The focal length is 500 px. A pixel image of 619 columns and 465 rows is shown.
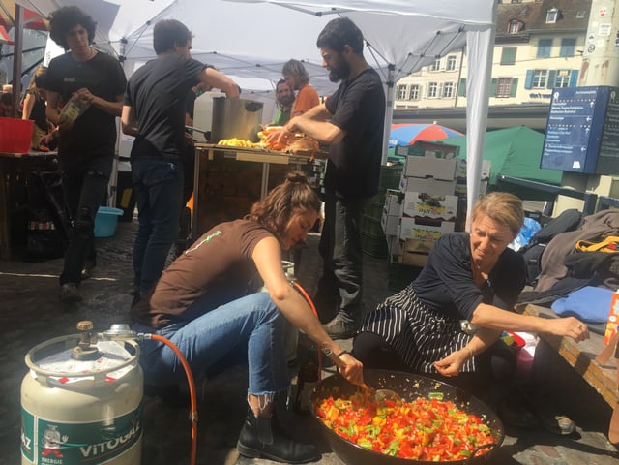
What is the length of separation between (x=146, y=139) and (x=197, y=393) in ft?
5.90

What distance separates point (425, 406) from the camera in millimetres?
2418

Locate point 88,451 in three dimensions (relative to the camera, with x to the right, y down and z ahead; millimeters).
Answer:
(-720, 713, 1632)

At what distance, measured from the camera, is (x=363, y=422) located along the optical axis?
2234 mm

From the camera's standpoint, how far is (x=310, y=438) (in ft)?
8.01

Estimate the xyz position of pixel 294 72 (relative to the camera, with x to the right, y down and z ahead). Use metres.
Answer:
(-0.17, -1.86, 5.83)

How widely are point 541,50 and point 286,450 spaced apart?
43.7 metres

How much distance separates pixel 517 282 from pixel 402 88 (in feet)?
146

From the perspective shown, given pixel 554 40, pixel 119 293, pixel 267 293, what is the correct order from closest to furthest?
1. pixel 267 293
2. pixel 119 293
3. pixel 554 40

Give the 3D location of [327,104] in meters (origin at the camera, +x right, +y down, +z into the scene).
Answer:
(0.14, -1.00, 3.90)

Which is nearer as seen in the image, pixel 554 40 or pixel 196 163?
pixel 196 163

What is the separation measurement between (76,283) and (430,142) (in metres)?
4.91

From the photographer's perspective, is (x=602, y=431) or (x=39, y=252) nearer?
(x=602, y=431)

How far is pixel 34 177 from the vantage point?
505 centimetres

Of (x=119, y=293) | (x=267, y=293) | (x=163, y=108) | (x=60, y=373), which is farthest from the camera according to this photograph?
(x=119, y=293)

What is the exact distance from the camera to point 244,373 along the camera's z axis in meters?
3.04

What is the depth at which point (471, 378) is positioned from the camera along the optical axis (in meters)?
2.73

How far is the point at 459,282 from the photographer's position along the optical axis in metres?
2.55

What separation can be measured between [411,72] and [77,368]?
8.27 metres

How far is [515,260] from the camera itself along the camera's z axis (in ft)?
8.82

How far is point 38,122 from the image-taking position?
648 cm

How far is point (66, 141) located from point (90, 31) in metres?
0.87

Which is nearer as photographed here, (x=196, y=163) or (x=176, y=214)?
(x=176, y=214)
